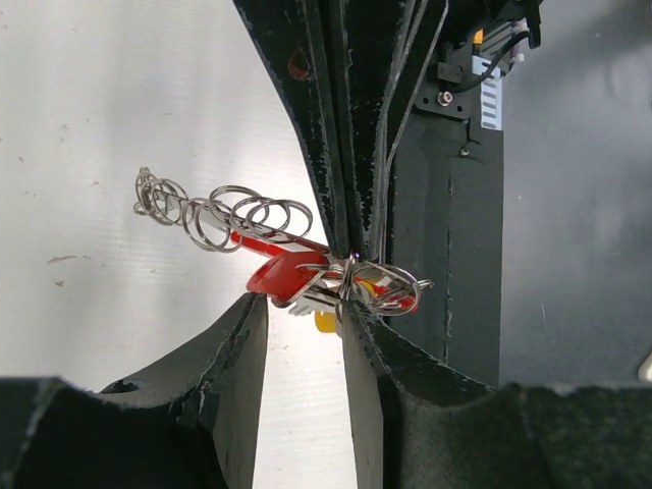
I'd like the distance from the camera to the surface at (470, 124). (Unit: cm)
approx. 44.2 cm

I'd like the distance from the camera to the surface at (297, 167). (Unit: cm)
approx. 36.6 cm

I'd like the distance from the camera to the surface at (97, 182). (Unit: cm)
approx. 30.3 cm

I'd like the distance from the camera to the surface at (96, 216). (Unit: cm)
approx. 30.1 cm

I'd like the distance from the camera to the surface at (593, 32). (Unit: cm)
approx. 53.3 cm

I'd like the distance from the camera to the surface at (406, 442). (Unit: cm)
approx. 5.2 cm

